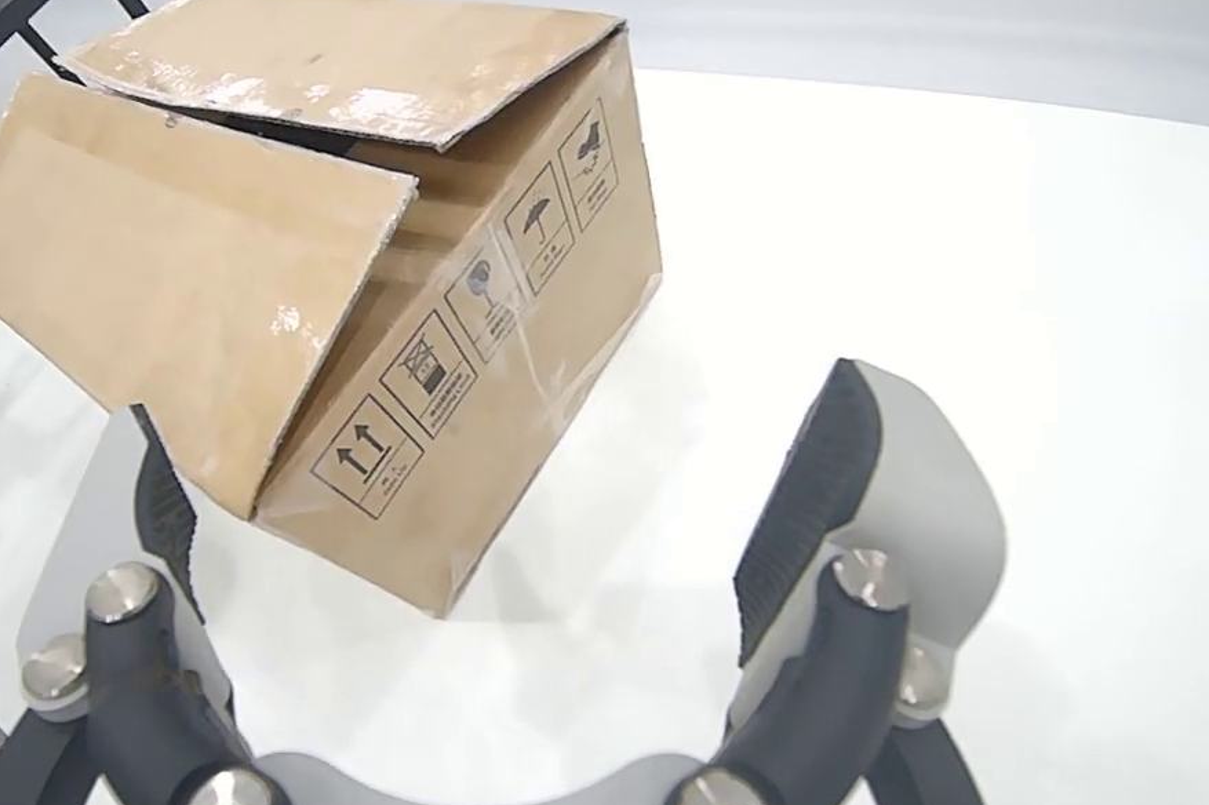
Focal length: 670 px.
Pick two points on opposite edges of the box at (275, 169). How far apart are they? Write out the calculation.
Real size ≈ 35.5 cm
Edges: (84, 46), (595, 376)
Apparent size = √((595 - 84)² + (376 - 46)²) = 608 px
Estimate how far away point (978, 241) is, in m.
0.348
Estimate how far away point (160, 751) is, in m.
0.064
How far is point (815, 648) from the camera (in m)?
0.069
